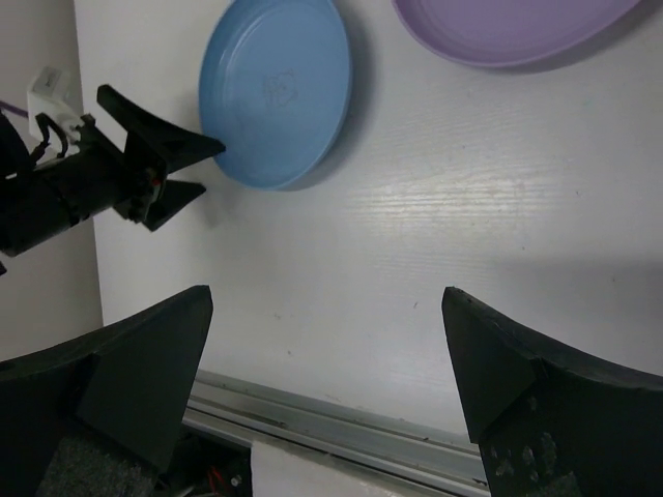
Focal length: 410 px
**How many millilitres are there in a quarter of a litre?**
250 millilitres

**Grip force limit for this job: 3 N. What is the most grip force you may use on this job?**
You may use at most 3 N of grip force.

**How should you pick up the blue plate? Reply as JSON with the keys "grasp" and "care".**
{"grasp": "pinch the rim between the fingers", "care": "lift slowly and keep it level"}

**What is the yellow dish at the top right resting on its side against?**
Nothing; that dish is purple and lies flat.

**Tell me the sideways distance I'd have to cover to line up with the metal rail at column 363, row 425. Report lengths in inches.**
right: 1.1 inches

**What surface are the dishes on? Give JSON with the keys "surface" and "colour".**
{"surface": "smooth tabletop", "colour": "white"}

